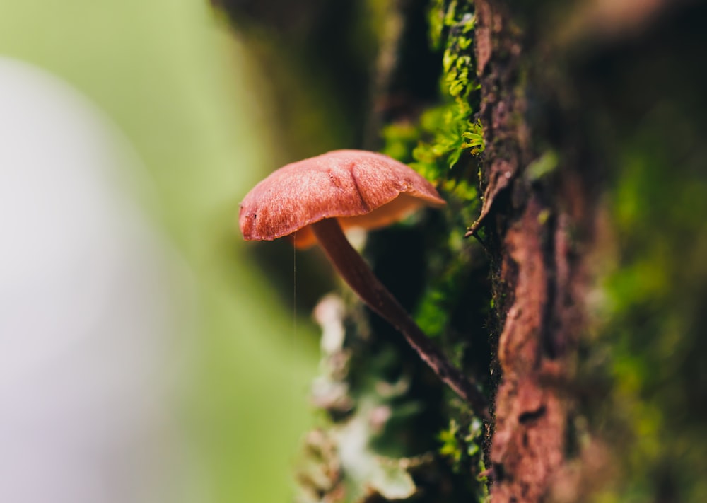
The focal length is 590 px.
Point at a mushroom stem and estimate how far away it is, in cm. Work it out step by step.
Location: (391, 309)
Edges: (314, 224), (487, 415)
Apparent size = √((487 − 314)² + (415 − 224)²) = 258 px
Physical size ≈ 2.1 cm
Depth = focal length × physical size / apparent size = 590 × 2.1 / 258 = 4.8 cm
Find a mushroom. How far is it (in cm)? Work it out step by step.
Location: (345, 207)
Edges: (294, 163), (485, 413)
Apparent size = √((485 − 294)² + (413 − 163)²) = 315 px
Physical size ≈ 2.4 cm
Depth = focal length × physical size / apparent size = 590 × 2.4 / 315 = 4.5 cm
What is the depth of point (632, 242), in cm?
2.9
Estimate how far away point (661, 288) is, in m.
0.027
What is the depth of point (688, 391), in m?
0.026
